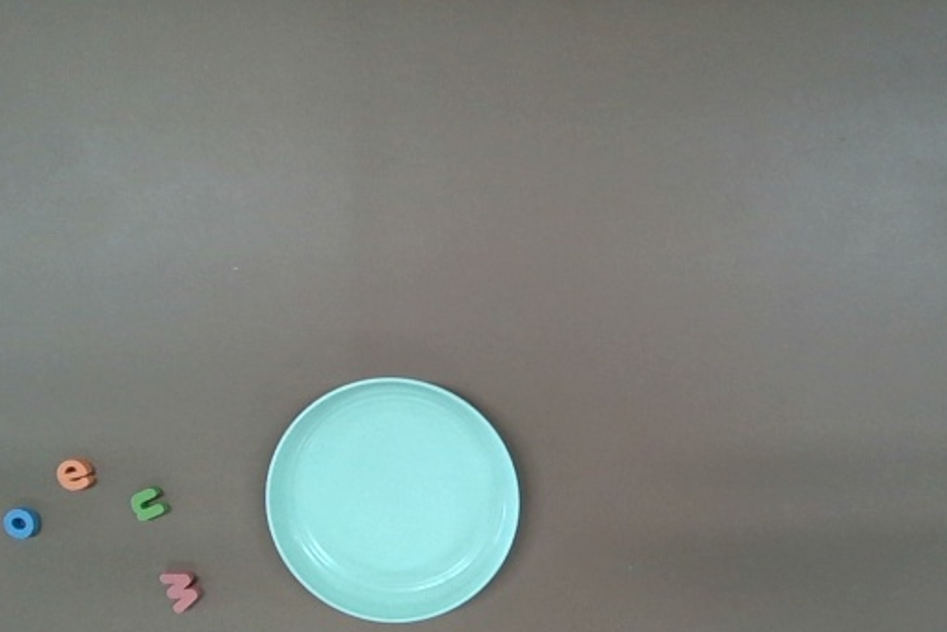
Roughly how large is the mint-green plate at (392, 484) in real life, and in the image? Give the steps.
Real span ≈ 19.9 cm
Opposite edges: (266, 500), (518, 500)
Span in pixels = 518 - 266 = 252 px
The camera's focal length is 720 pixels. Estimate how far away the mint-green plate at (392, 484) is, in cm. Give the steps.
Depth = focal length * real span / span in pixels = 720 * 19.9 / 252 = 56.9 cm
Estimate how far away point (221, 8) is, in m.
0.534
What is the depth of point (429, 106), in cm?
54.3
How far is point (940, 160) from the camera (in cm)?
54.5
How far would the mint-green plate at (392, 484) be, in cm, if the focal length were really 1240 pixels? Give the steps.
Depth = focal length * real span / span in pixels = 1240 * 19.9 / 252 = 97.9 cm
